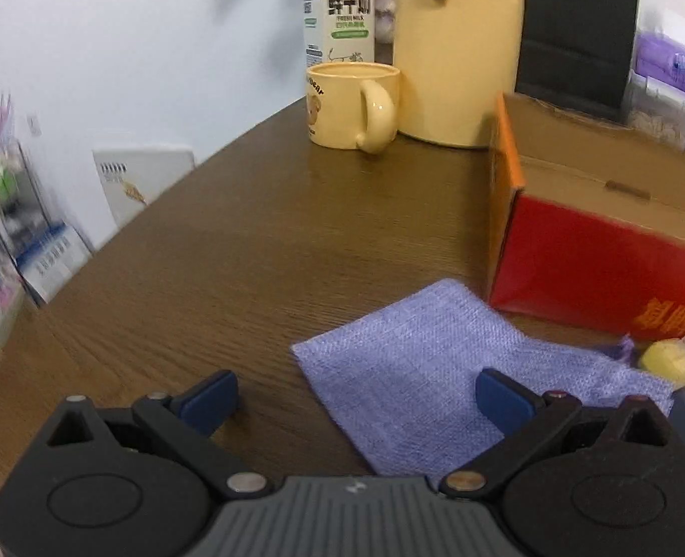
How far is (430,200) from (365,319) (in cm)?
13.7

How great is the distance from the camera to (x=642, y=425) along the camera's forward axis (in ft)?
0.227

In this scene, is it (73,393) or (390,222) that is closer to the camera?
(73,393)

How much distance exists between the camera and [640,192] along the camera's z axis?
0.985ft

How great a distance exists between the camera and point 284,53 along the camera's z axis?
0.596 m

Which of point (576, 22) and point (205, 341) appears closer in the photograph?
point (205, 341)

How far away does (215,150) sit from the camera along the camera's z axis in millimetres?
783

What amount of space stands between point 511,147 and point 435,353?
4.73 inches

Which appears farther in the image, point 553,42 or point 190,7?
point 190,7

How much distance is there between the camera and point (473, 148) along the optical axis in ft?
1.177

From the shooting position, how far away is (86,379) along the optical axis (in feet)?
0.522

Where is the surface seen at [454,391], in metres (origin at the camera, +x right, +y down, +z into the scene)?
(0.046, 0.047, 0.146)

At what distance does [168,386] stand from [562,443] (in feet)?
0.530

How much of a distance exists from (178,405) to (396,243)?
0.566 feet

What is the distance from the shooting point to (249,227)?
257 mm

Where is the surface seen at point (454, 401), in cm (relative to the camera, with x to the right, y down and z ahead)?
(4.6, 5.1, 14.3)

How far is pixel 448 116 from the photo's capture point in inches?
13.57

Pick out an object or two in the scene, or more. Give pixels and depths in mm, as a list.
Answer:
- yellow flask (456,46): 298 mm
- red box (611,267): 143 mm
